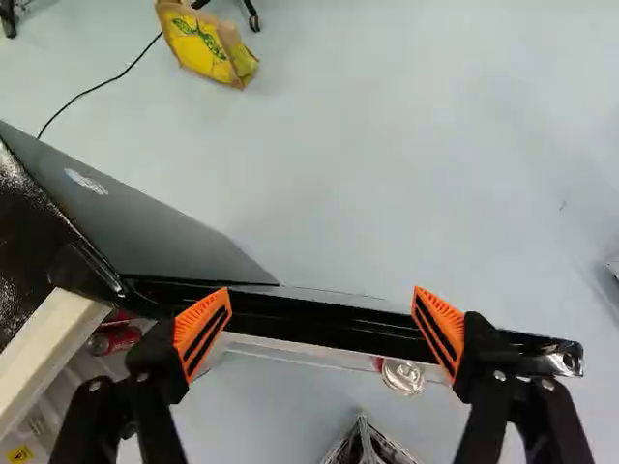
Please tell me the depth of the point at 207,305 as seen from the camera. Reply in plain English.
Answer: The depth is 0.15 metres.
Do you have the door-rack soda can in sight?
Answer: yes
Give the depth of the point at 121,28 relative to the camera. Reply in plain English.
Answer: The point at 121,28 sits about 1.42 metres away.
